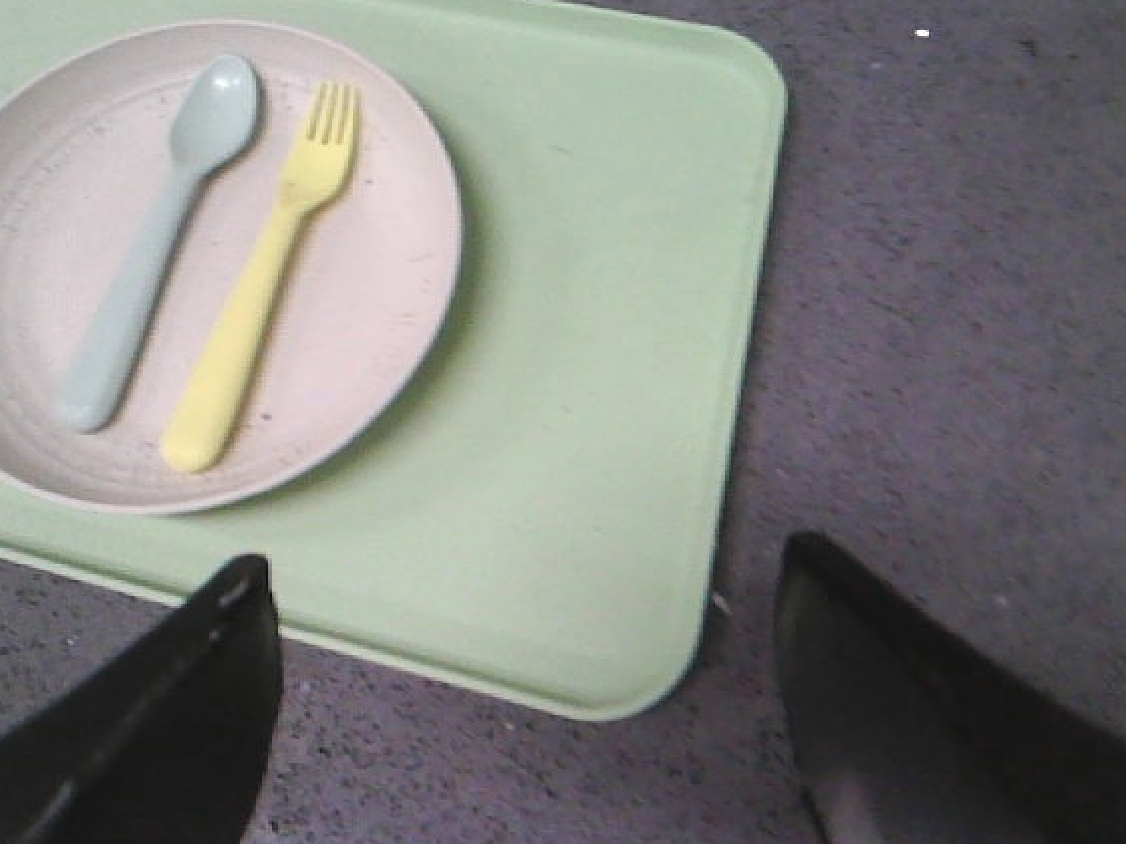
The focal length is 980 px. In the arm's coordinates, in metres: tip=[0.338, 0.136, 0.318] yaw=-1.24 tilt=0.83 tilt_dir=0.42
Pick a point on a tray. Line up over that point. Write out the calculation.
Tray: at (511, 541)
Going straight down, the gripper lands at: (614, 755)
Error right in the image ≈ -0.029 m
Error up in the image ≈ 0.065 m
Image right, in the arm's axes = (cos(yaw), sin(yaw)) = (cos(-1.24), sin(-1.24)) = (0.325, -0.946)
Image up, in the arm's axes = (-sin(yaw), cos(yaw)) = (0.946, 0.325)
Move = error right × image right + error up × image up = -0.029 × (0.325, -0.946) + 0.065 × (0.946, 0.325) = (0.052, 0.049) m
New position = tip + move = (0.338, 0.136) + (0.052, 0.049) = (0.390, 0.185) m
Distance to move = √(0.052² + 0.049²) = 0.071 m
Lined up already (within 0.02 m)? 0.071 ≥ 0.02, so no
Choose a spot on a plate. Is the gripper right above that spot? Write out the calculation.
Plate: at (34, 215)
Going straight down, the gripper lands at: (614, 755)
Error right in the image ≈ -0.209 m
Error up in the image ≈ 0.196 m
Image right, in the arm's axes = (cos(yaw), sin(yaw)) = (cos(-1.24), sin(-1.24)) = (0.325, -0.946)
Image up, in the arm's axes = (-sin(yaw), cos(yaw)) = (0.946, 0.325)
Move = error right × image right + error up × image up = -0.209 × (0.325, -0.946) + 0.196 × (0.946, 0.325) = (0.117, 0.261) m
New position = tip + move = (0.338, 0.136) + (0.117, 0.261) = (0.455, 0.397) m
Distance to move = √(0.117² + 0.261²) = 0.286 m
Lined up (within 0.02 m)? 0.286 ≥ 0.02, so no
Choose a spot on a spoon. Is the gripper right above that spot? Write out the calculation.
Spoon: at (215, 124)
Going straight down, the gripper lands at: (614, 755)
Error right in the image ≈ -0.141 m
Error up in the image ≈ 0.231 m
Image right, in the arm's axes = (cos(yaw), sin(yaw)) = (cos(-1.24), sin(-1.24)) = (0.325, -0.946)
Image up, in the arm's axes = (-sin(yaw), cos(yaw)) = (0.946, 0.325)
Move = error right × image right + error up × image up = -0.141 × (0.325, -0.946) + 0.231 × (0.946, 0.325) = (0.173, 0.208) m
New position = tip + move = (0.338, 0.136) + (0.173, 0.208) = (0.511, 0.344) m
Distance to move = √(0.173² + 0.208²) = 0.271 m
Lined up (within 0.02 m)? 0.271 ≥ 0.02, so no
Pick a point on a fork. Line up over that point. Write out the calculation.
Fork: at (320, 155)
Going straight down, the gripper lands at: (614, 755)
Error right in the image ≈ -0.099 m
Error up in the image ≈ 0.217 m
Image right, in the arm's axes = (cos(yaw), sin(yaw)) = (cos(-1.24), sin(-1.24)) = (0.325, -0.946)
Image up, in the arm's axes = (-sin(yaw), cos(yaw)) = (0.946, 0.325)
Move = error right × image right + error up × image up = -0.099 × (0.325, -0.946) + 0.217 × (0.946, 0.325) = (0.173, 0.164) m
New position = tip + move = (0.338, 0.136) + (0.173, 0.164) = (0.511, 0.300) m
Distance to move = √(0.173² + 0.164²) = 0.238 m
Lined up already (within 0.02 m)? 0.238 ≥ 0.02, so no
